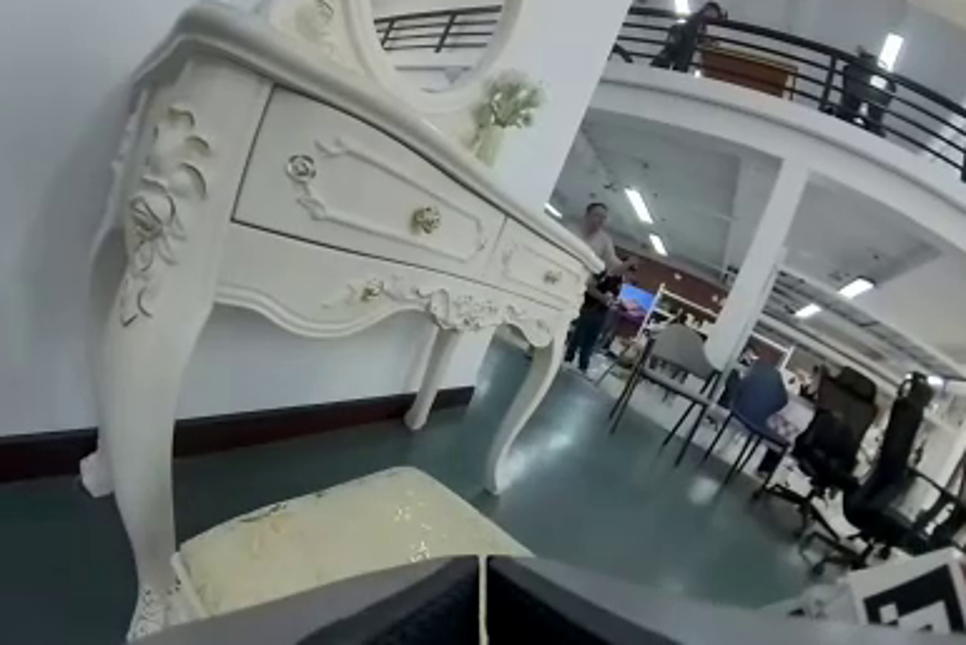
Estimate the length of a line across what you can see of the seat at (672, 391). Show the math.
Actual size: about 51.6 cm
Edge pixels: (632, 370), (706, 409)
Size in the image = sqrt((706 - 632)^2 + (409 - 370)^2) = 84 px
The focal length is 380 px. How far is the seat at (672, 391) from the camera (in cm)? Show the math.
Depth = focal length * actual size / size in the image = 380 * 51.6 / 84 = 233.4 cm
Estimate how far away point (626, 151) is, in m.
3.75
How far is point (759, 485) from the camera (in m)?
2.44
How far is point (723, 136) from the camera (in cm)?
245.0
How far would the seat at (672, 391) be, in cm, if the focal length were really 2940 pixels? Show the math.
Depth = focal length * actual size / size in the image = 2940 * 51.6 / 84 = 1806.0 cm
